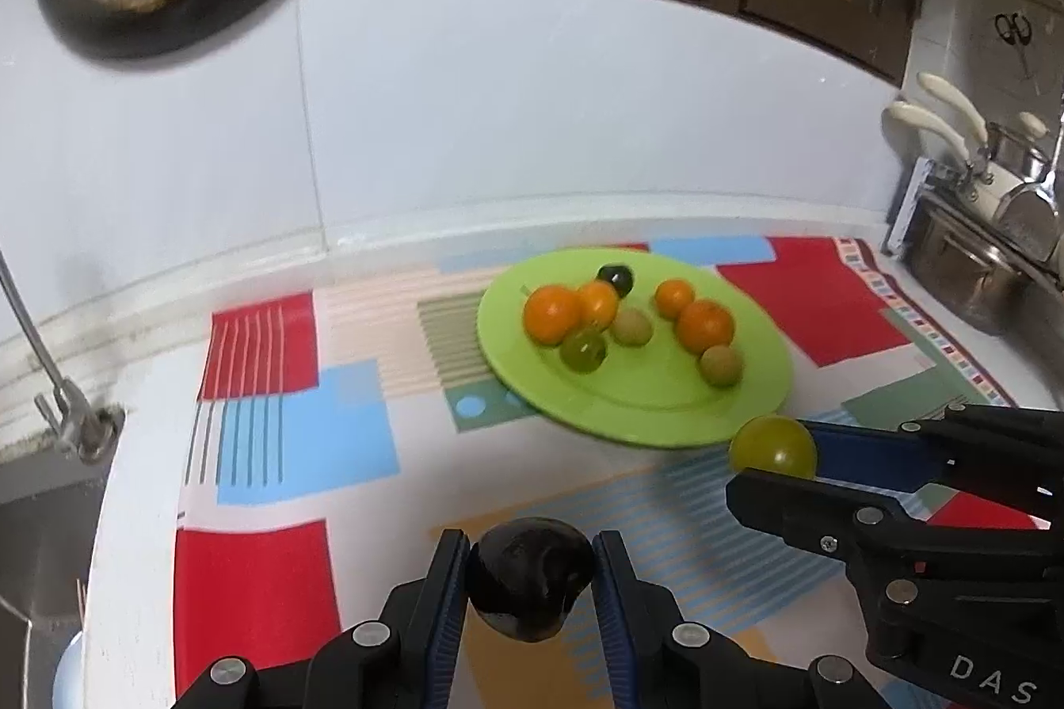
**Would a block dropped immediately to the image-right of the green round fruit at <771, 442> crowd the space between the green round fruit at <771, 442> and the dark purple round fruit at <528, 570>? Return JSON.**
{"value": "no"}

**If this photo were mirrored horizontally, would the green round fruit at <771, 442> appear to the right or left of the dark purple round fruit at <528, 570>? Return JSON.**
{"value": "left"}

